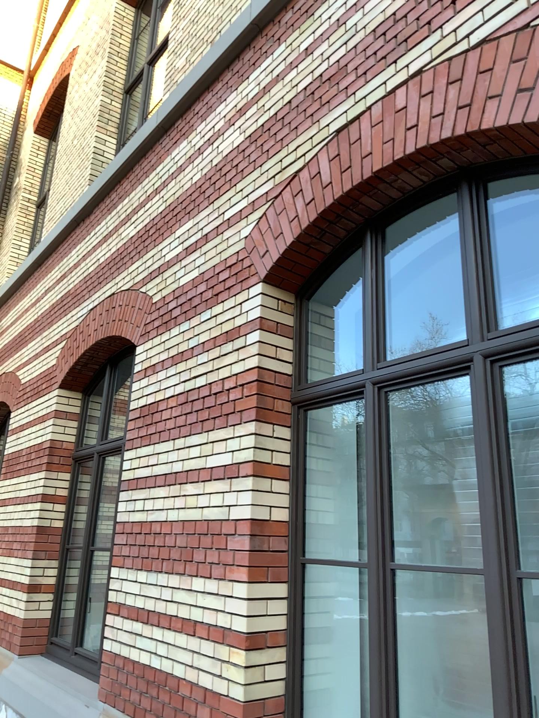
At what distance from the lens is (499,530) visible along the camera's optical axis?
211 cm

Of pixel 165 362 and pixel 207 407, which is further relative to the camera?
pixel 165 362

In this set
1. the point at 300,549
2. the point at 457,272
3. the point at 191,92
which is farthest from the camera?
the point at 191,92

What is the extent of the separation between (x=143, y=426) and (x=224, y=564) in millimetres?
1381

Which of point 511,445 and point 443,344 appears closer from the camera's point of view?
point 511,445

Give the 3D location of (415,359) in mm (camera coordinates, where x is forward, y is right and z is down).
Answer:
(2578, 637, 33)

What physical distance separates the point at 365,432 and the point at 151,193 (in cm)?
317

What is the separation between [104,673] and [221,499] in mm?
1614

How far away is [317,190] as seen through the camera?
120 inches

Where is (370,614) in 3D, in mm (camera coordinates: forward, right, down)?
(2455, 422, 1086)

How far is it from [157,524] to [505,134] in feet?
9.03

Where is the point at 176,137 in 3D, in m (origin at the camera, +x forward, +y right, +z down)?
(4.79, -0.74, -1.72)

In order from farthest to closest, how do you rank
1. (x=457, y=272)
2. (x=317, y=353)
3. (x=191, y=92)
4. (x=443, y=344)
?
1. (x=191, y=92)
2. (x=317, y=353)
3. (x=457, y=272)
4. (x=443, y=344)

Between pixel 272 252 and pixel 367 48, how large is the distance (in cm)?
111

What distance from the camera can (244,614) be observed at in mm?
2803

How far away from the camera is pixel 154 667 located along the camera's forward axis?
3281 mm

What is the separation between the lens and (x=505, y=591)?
2.06m

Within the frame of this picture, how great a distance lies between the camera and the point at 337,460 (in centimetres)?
325

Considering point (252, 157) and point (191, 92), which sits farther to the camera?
point (191, 92)

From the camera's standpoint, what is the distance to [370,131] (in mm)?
2826

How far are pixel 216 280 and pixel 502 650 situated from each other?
2.51 meters

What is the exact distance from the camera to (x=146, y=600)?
136 inches

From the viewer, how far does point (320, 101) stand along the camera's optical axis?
3.21m
